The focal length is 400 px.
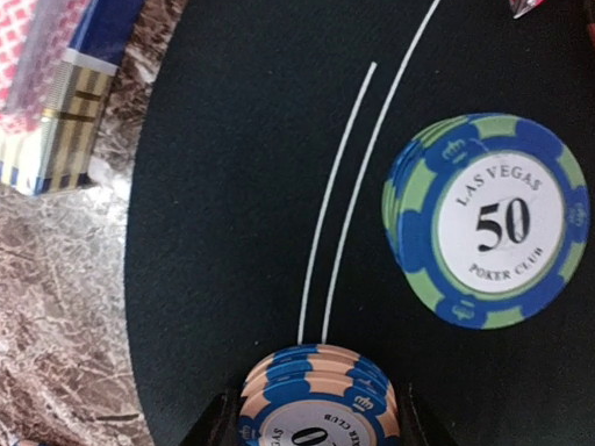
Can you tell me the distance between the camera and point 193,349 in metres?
0.095

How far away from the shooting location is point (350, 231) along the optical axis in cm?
8.7

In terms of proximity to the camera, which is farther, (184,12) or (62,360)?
(62,360)

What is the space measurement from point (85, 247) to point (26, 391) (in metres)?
0.064

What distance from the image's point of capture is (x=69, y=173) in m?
0.082

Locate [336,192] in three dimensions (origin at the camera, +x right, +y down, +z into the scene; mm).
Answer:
(8, -7, 85)

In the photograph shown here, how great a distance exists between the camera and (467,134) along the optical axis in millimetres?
62

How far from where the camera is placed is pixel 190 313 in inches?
3.67

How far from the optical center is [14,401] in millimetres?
107

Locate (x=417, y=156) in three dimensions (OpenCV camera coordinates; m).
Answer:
(0.021, -0.011, 0.066)

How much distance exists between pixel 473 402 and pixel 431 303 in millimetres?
50

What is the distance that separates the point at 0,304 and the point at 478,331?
0.139 meters

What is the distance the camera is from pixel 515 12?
74 mm

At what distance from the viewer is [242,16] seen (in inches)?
3.11

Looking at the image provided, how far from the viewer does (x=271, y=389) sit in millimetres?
81

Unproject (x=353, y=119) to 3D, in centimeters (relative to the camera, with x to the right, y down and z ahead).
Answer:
(1.2, -2.2, 8.2)

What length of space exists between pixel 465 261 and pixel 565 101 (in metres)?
0.052

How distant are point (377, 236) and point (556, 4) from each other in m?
0.074

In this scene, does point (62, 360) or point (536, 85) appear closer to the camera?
point (536, 85)

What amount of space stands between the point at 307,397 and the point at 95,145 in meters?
0.077
